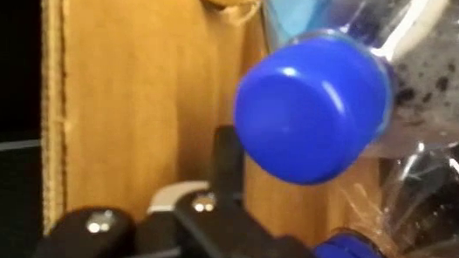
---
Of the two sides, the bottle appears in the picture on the right.
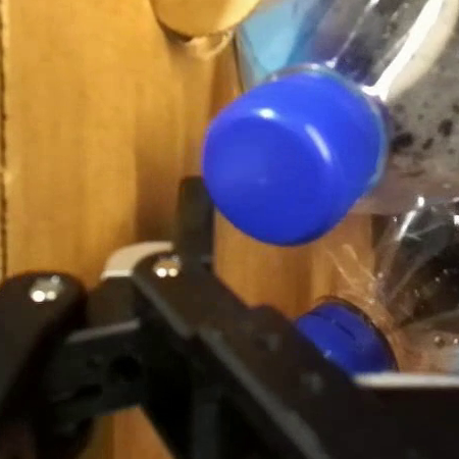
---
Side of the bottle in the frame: right.
